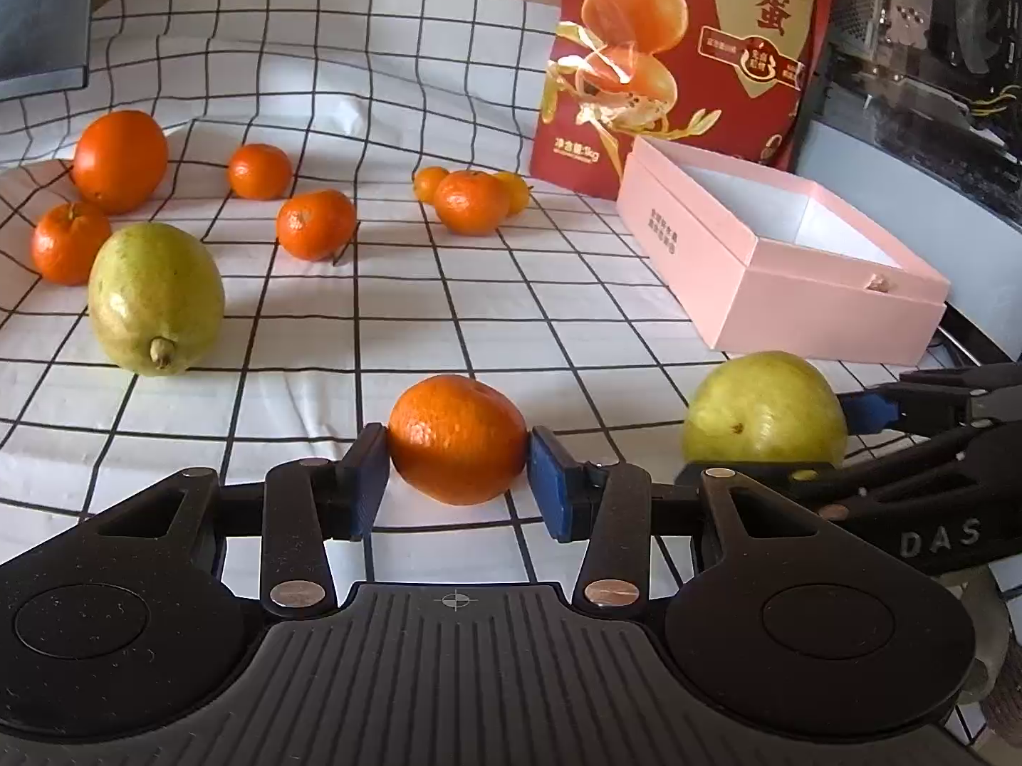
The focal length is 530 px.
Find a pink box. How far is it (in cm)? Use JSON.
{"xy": [766, 260], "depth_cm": 23.3}
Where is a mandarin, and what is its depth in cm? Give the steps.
Position in the image: (458, 436)
Edge pixels: (394, 405), (518, 473)
Size in pixels = √((518 − 394)² + (473 − 405)²) = 141 px
True size ≈ 3.7 cm
Depth = focal length × true size / size in pixels = 530 × 3.7 / 141 = 13.9 cm
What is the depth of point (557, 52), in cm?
40.7
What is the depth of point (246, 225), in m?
0.32
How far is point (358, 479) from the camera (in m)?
0.10
